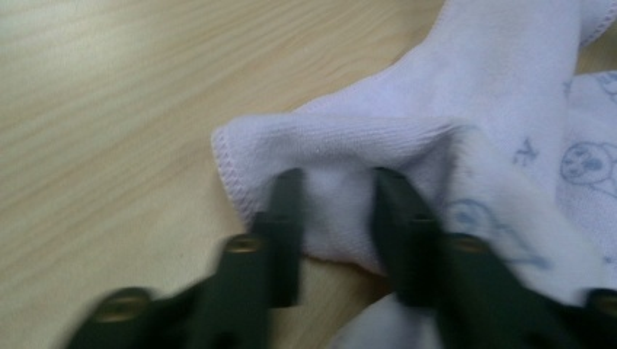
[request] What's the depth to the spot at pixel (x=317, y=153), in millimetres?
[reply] Along the camera's viewing axis, the spot at pixel (x=317, y=153) is 109 millimetres out.
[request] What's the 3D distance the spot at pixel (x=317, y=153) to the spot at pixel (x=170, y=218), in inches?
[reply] Measured point to point, the spot at pixel (x=317, y=153) and the spot at pixel (x=170, y=218) are 2 inches apart.
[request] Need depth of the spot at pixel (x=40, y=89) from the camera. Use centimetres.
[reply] The range from the camera to the spot at pixel (x=40, y=89) is 12 centimetres.
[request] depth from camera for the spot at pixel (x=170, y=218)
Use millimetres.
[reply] The camera is separated from the spot at pixel (x=170, y=218) by 112 millimetres.
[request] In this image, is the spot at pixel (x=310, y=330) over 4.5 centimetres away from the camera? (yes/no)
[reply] Yes.
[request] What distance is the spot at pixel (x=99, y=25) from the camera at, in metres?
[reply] Looking through the camera, the spot at pixel (x=99, y=25) is about 0.14 metres away.
